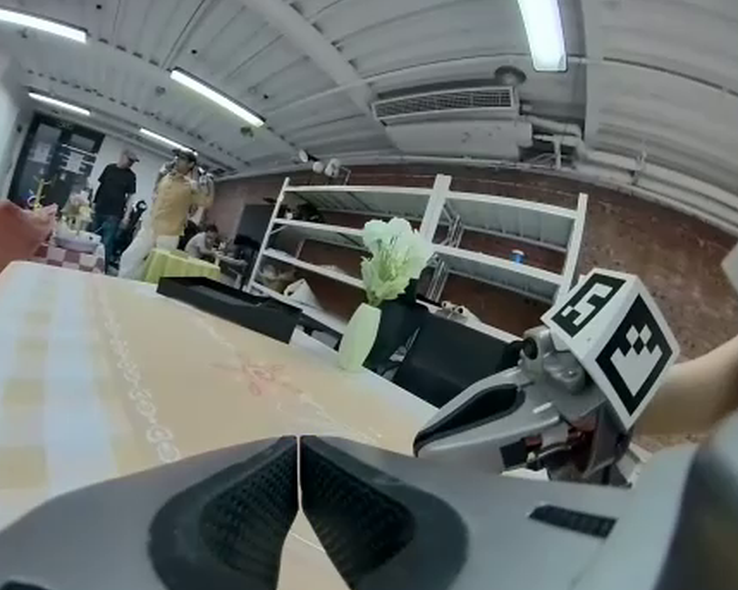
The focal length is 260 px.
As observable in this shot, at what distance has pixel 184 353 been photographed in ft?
0.824

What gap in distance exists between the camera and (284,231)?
11.023ft

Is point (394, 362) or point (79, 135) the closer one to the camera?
point (394, 362)

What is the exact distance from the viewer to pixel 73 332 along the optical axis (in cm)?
15.6

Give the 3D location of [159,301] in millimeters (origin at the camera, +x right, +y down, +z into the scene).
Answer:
(-376, 8, 370)

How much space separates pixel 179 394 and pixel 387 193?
7.606 ft

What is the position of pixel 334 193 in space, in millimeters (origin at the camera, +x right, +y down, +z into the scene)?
(-325, -1065, 2627)

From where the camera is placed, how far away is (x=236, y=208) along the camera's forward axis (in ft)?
14.465

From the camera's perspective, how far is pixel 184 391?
0.188 meters

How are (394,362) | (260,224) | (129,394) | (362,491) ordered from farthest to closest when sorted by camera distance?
1. (260,224)
2. (394,362)
3. (129,394)
4. (362,491)

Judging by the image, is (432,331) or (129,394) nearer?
(129,394)

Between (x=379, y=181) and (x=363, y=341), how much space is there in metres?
2.942

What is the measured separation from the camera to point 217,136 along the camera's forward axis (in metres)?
3.747

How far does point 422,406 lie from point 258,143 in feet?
15.779

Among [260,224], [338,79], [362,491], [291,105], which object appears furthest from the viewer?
[260,224]

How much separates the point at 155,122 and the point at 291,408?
5.648m

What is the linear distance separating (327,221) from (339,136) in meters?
1.202

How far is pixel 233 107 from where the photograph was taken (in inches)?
90.79

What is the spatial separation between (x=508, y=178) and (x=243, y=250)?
137.96 inches

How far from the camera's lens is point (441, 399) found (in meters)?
1.363

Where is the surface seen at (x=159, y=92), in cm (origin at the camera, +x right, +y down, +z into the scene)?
(-273.0, -304.3, 237.9)

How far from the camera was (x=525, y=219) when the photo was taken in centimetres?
180.6

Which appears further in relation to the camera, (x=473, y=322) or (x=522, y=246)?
(x=522, y=246)
